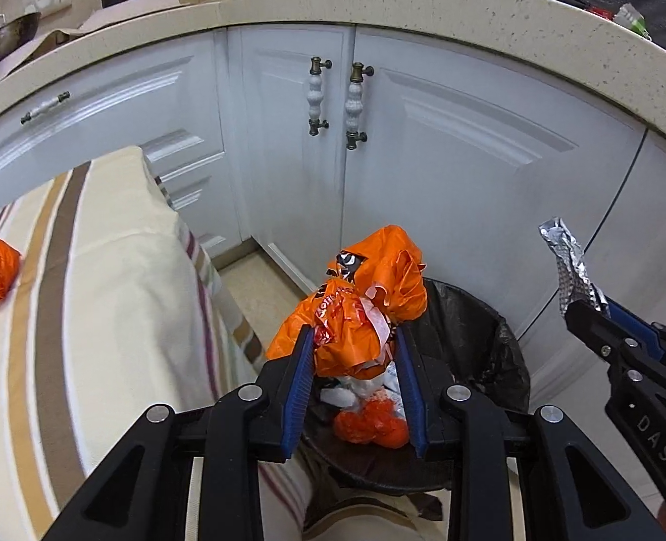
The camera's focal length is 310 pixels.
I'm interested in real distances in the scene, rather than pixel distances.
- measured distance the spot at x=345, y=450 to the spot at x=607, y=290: 319 mm
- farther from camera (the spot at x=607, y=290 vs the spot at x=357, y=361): the spot at x=607, y=290
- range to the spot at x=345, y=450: 292 mm
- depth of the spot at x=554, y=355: 306 mm
